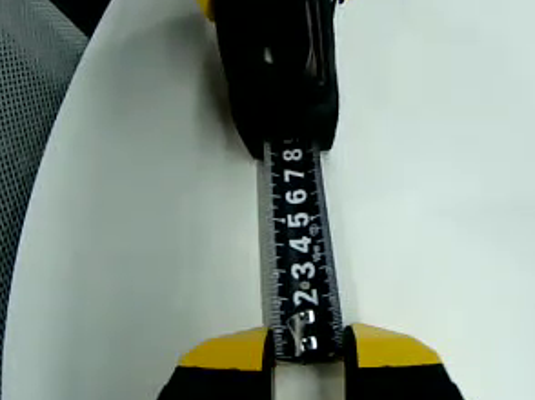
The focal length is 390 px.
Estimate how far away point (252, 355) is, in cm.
8.5
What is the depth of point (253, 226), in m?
0.154
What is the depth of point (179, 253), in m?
0.147
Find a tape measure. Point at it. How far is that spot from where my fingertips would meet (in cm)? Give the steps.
Where the fingertips would meet: pixel (323, 323), depth ≈ 12.5 cm
Tape measure: pixel (302, 308), depth ≈ 12.3 cm
Forward = object depth - fingertip depth = 12.3 - 12.5 = -0.2 cm
Right of the fingertips ≈ -0.7 cm
Down from the fingertips ≈ -0.7 cm
Total distance = sqrt(forward^2 + right^2 + down^2) = sqrt((-0.2)^2 + (-0.7)^2 + (-0.7)^2) = 1.0 cm
